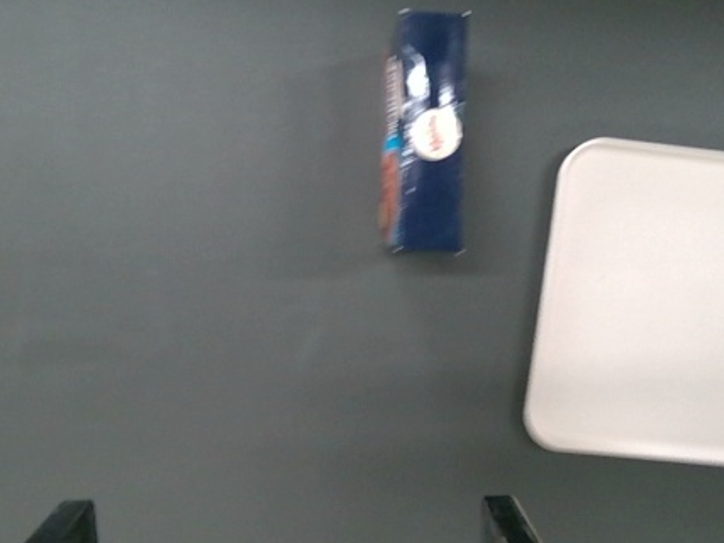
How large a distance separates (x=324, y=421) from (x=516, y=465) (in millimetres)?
170

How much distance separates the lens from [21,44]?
19.60 inches

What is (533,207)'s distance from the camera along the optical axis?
1.781ft

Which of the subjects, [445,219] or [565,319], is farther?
[565,319]

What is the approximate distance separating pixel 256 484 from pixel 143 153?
0.954 feet

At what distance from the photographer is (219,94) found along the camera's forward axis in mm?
514

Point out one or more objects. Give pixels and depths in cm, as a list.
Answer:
- tray (711, 313): 57.1 cm
- cookie box (431, 131): 47.1 cm

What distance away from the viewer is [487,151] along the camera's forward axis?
53.4 cm

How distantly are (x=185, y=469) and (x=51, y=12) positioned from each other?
381 mm

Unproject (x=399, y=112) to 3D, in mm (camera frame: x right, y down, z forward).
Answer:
(27, -115, 482)

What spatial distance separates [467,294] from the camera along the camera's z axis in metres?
0.549

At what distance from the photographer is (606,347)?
22.39 inches

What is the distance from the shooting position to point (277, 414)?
21.66 inches

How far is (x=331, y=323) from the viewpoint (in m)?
0.544

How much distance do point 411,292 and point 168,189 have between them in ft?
0.700

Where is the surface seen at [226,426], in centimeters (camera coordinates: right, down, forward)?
(-11.5, 13.1, 54.8)
